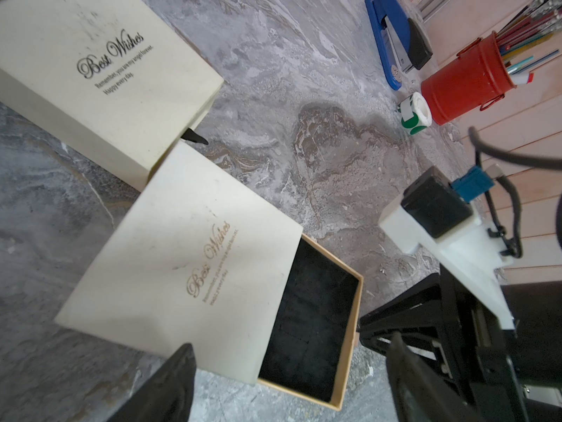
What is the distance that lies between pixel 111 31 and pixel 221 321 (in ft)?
0.486

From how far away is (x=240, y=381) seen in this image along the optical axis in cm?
11.6

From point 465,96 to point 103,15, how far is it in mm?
496

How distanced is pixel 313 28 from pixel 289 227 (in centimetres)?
25.5

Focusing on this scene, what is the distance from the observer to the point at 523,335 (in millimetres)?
128

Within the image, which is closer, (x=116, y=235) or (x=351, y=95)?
(x=116, y=235)

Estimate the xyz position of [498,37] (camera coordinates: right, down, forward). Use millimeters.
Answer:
(331, -247, 349)

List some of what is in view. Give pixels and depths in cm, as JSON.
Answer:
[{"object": "jewelry box", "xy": [179, 263], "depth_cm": 11.5}]

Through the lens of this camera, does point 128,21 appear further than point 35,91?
Yes

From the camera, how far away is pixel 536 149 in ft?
1.558

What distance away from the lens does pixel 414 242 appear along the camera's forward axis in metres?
0.131

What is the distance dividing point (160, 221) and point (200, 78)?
86mm

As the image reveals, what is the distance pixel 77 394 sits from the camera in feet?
0.366

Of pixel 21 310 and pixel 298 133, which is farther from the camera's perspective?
pixel 298 133

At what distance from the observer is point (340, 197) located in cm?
24.4

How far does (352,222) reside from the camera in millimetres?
244

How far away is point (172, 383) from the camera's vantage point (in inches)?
3.02

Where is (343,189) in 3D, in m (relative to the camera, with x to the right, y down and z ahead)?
(0.067, -0.021, 0.249)
